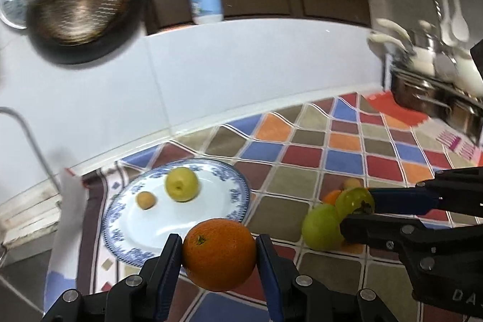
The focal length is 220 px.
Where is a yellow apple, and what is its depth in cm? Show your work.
Pixel: (181, 183)
Edges: (164, 185), (199, 185)
Size in pixels = 199 − 164 = 35 px
Physical size ≈ 5.0 cm
Depth = focal length × physical size / size in pixels = 220 × 5.0 / 35 = 31.4 cm
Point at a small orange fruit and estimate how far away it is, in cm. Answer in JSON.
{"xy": [146, 199], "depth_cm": 31.6}
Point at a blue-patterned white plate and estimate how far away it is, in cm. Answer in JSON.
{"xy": [235, 207], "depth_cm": 28.2}
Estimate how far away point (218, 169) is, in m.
0.36
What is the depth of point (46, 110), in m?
0.30
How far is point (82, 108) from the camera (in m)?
0.33
